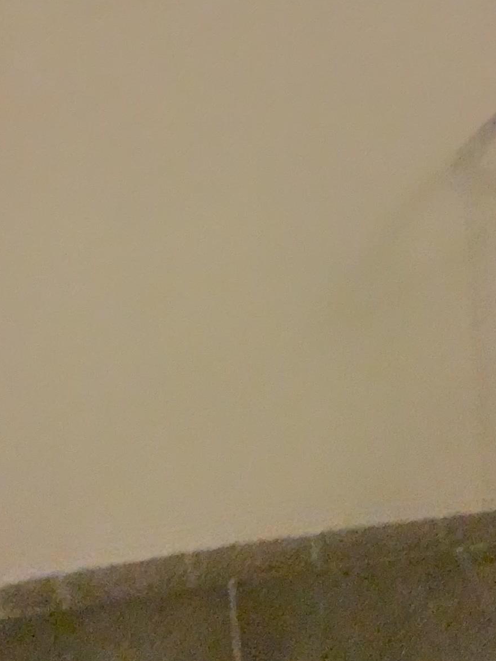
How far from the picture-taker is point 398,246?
1.97 meters

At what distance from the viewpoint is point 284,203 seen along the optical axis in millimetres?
1926

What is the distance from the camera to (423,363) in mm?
2076

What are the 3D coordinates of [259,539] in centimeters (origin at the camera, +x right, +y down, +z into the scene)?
(3, 51, 221)

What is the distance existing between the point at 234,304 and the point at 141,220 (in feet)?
0.92

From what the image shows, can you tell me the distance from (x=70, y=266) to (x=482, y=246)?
2.98 ft

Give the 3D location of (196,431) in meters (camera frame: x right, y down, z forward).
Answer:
(-0.12, 0.23, 2.10)

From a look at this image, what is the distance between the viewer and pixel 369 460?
215 cm

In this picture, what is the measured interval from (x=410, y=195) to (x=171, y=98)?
1.82 feet

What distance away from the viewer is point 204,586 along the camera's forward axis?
6.99 ft

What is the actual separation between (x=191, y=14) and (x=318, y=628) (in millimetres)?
1310

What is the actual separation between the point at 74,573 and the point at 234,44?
1293mm

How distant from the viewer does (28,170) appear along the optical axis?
1.86m

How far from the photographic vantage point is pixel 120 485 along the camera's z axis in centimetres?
214

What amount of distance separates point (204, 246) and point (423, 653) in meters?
0.95

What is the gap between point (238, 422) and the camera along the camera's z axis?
210cm

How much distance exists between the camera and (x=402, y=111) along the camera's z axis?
187 centimetres

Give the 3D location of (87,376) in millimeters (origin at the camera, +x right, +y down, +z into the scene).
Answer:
(-366, 103, 2034)
